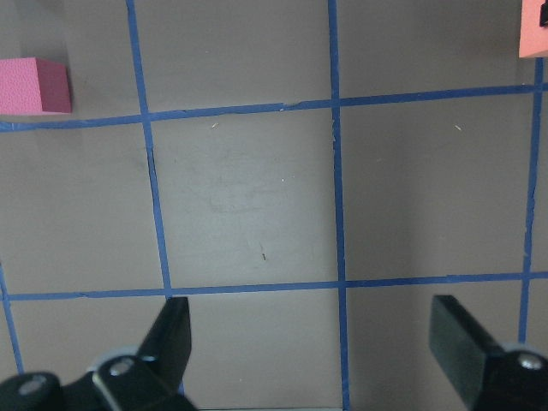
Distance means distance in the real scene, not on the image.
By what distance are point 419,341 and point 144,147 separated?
0.45 metres

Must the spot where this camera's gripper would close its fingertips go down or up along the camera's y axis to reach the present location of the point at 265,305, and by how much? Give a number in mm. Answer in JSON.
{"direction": "down", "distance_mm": 101}

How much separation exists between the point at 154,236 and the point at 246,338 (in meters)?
0.19

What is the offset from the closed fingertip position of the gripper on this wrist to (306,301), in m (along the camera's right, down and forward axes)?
(0.023, 0.095, 0.390)

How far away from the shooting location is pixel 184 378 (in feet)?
1.92

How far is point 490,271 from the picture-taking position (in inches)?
20.71

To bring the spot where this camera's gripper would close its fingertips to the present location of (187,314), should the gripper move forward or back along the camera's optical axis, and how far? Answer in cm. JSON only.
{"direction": "back", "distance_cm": 1.9}

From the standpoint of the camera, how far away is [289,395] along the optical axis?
582 mm

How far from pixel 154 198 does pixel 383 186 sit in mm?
298

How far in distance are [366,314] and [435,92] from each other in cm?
30.1

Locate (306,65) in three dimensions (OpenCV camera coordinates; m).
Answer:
(0.031, -0.167, 0.483)

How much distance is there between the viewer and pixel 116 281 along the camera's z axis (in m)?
0.56

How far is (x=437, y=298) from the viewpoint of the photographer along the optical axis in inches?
5.49

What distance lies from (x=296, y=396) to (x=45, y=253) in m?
0.41

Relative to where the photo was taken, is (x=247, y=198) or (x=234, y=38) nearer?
(x=234, y=38)

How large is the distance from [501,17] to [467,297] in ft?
1.15

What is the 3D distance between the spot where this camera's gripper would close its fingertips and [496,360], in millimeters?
70

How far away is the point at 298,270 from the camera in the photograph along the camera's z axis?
21.26 inches

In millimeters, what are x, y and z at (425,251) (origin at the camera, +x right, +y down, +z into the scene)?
(189, 62, 525)

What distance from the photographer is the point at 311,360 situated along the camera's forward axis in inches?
22.36

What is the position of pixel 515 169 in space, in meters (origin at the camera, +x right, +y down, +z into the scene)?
(0.290, -0.042, 0.496)

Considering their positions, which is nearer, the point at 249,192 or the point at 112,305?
the point at 249,192

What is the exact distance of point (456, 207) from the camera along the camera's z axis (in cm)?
51.0

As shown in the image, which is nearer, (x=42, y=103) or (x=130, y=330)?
(x=42, y=103)

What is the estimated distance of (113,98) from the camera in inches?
19.83
